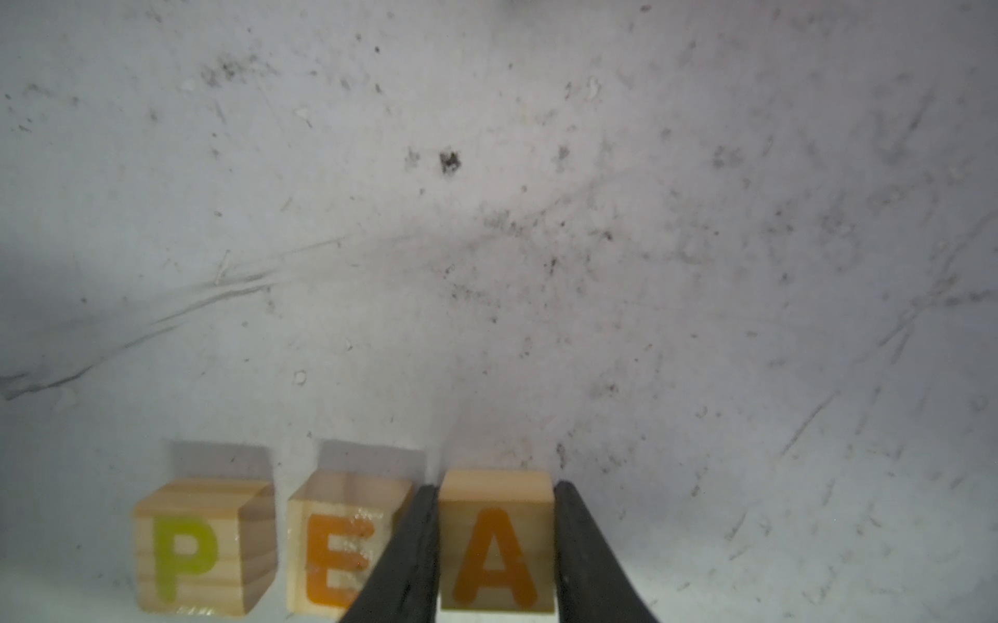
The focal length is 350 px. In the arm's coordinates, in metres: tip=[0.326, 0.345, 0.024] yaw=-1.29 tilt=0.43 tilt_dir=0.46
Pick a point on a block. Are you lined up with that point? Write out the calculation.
Block: at (206, 530)
Where the gripper would land: (495, 503)
Offset right in the image ≈ -0.077 m
Offset up in the image ≈ -0.006 m
Image right, in the arm's axes = (cos(yaw), sin(yaw)) = (cos(-1.29), sin(-1.29)) = (0.277, -0.961)
Image up, in the arm's axes = (-sin(yaw), cos(yaw)) = (0.961, 0.277)
Move = offset right · image right + offset up · image up = -0.077 · (0.277, -0.961) + (-0.006) · (0.961, 0.277) = (-0.027, 0.072) m
New position = tip + move = (0.326, 0.345) + (-0.027, 0.072) = (0.299, 0.417) m
Distance to move = √((-0.027)² + 0.072²) = 0.077 m
Lined up (within 0.02 m)? 0.077 ≥ 0.02, so no
